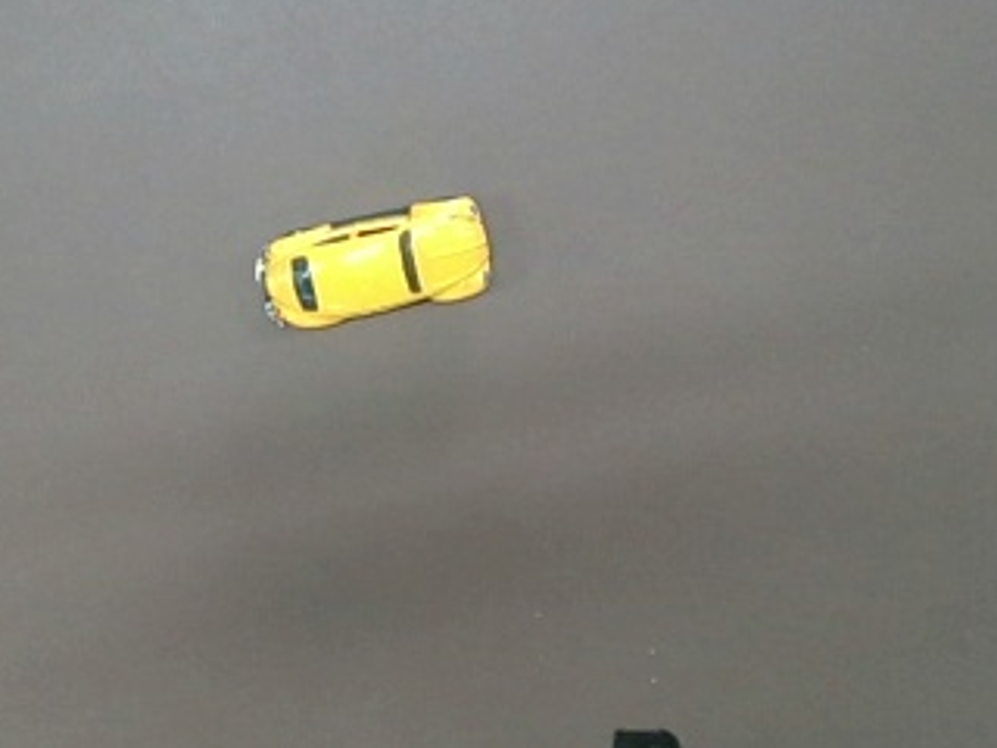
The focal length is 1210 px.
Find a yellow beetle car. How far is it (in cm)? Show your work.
Position in the image: (428, 250)
Edge pixels: (258, 287), (487, 242)
Apparent size = sqrt((487 - 258)^2 + (287 - 242)^2) = 233 px
Actual size: about 10.8 cm
Distance = focal length * actual size / apparent size = 1210 * 10.8 / 233 = 56.1 cm
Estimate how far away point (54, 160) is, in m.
0.58
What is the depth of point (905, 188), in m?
0.57
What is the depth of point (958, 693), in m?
0.61
